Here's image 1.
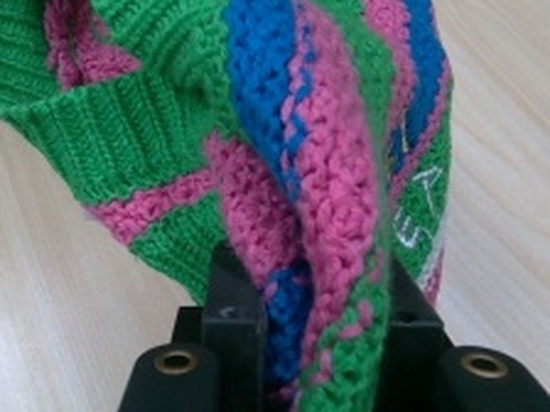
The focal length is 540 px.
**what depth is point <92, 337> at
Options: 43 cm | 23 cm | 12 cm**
23 cm

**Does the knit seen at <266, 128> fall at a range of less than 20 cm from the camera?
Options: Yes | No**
Yes

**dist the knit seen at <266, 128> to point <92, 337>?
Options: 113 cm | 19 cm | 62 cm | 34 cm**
19 cm

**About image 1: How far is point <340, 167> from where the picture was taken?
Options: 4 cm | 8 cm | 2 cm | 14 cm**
8 cm

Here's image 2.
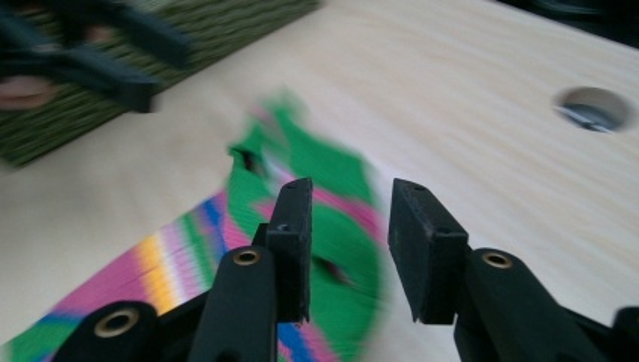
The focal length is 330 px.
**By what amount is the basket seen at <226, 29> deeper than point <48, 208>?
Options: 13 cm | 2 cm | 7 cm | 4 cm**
7 cm

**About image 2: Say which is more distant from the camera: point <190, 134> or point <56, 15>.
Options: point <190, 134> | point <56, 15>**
point <190, 134>

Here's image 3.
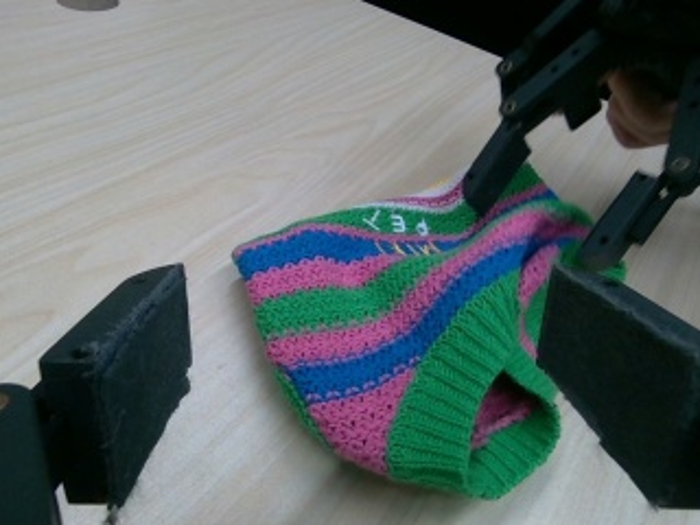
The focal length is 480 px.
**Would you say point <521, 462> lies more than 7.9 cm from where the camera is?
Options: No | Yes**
Yes

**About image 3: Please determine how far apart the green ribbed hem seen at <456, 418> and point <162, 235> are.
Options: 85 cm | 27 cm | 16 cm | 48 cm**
16 cm

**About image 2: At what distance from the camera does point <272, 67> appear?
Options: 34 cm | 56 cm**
34 cm

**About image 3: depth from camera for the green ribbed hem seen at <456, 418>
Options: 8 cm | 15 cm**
15 cm

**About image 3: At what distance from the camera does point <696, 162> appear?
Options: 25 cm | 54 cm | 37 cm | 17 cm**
17 cm

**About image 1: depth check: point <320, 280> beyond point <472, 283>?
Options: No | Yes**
No

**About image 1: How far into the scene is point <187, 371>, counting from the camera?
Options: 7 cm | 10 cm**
7 cm

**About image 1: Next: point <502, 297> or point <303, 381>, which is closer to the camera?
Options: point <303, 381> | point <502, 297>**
point <303, 381>

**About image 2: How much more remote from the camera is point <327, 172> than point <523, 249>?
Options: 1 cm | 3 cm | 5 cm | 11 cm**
5 cm

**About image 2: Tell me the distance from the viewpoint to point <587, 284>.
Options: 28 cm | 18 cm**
18 cm

